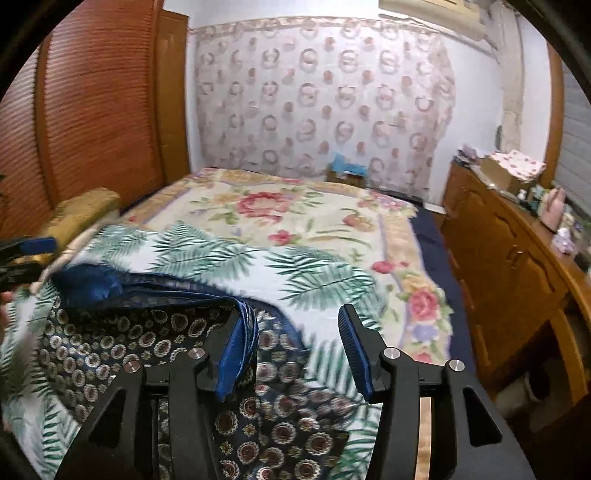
Find the distance between the point at (151, 380) and the camera. I need it in centimetres. That's 6.2 cm.
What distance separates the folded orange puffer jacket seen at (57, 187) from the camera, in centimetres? I'd need a view that shows the folded orange puffer jacket, and this one doesn't.
depth from camera for the point at (481, 311)
I need it in centimetres. Approximately 98.8 cm.
